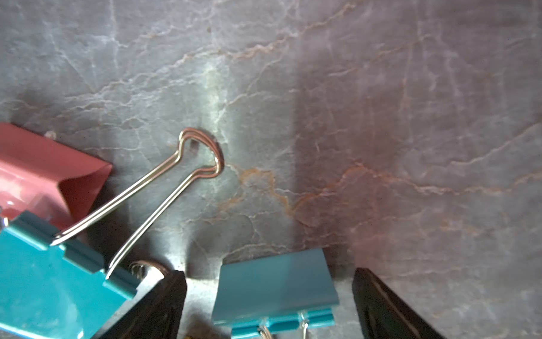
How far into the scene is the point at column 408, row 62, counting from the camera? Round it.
0.09m
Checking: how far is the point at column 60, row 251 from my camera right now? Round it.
0.08m
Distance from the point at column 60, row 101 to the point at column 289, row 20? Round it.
0.11m
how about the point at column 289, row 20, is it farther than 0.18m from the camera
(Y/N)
N
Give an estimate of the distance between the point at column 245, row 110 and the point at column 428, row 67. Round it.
0.08m
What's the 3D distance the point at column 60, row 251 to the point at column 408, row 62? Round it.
0.16m
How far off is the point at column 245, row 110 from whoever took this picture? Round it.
0.09m
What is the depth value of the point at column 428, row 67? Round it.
0.09m
